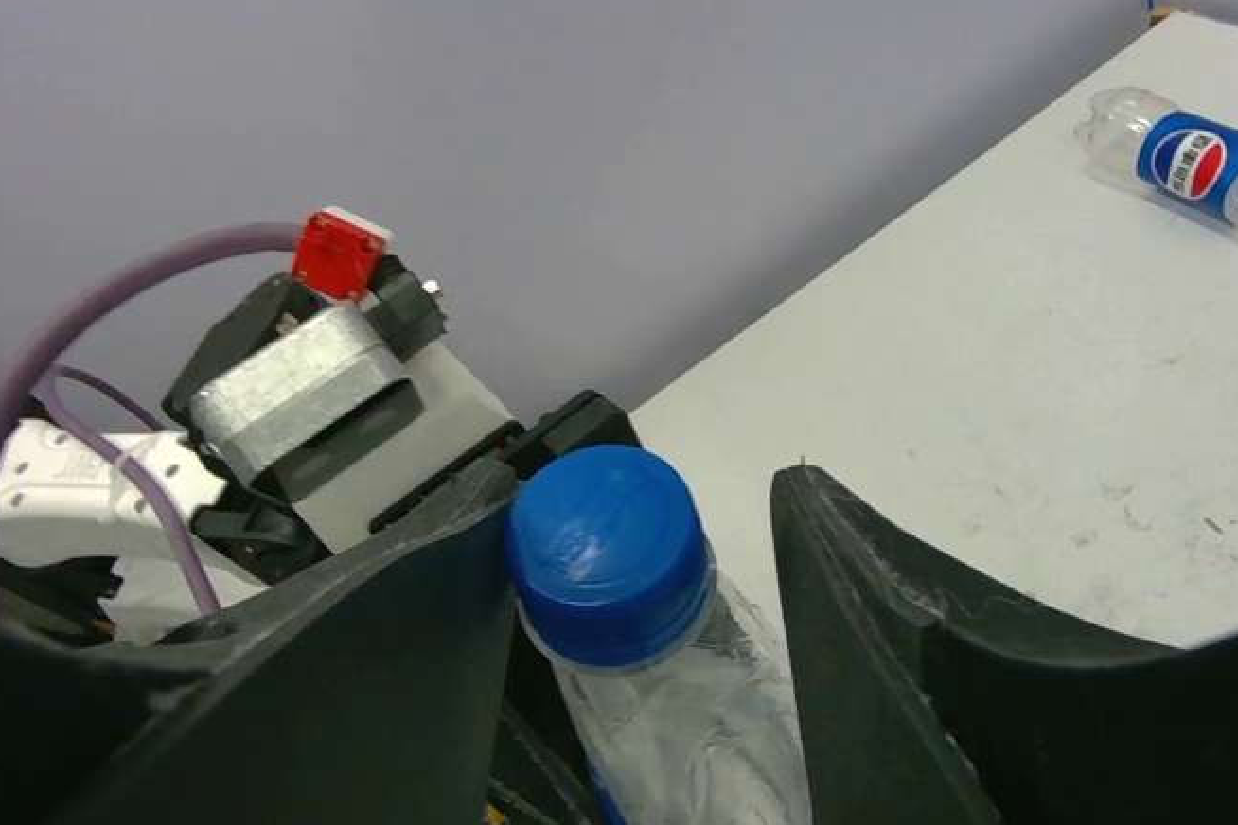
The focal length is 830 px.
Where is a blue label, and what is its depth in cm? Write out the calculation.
Location: (1197, 154)
Edges: (1148, 136), (1236, 176)
Size in the image = sqrt((1236 - 1148)^2 + (176 - 136)^2) = 97 px
Physical size: about 6.7 cm
Distance from the camera = focal length * physical size / size in the image = 830 * 6.7 / 97 = 57.3 cm
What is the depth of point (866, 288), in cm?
73.5
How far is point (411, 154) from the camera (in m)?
0.63
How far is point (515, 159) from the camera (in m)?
0.66
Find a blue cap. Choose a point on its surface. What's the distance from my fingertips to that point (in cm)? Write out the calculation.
Where the fingertips would meet: pixel (647, 476), depth: about 14.9 cm
Blue cap: pixel (606, 547), depth: about 11.8 cm
Forward = object depth - fingertip depth = 11.8 - 14.9 = -3.1 cm
Right of the fingertips: about -0.5 cm
Down from the fingertips: about 0.6 cm
Straight-line distance = sqrt(forward^2 + right^2 + down^2) = sqrt((-3.1)^2 + (-0.5)^2 + 0.6^2) = 3.2 cm
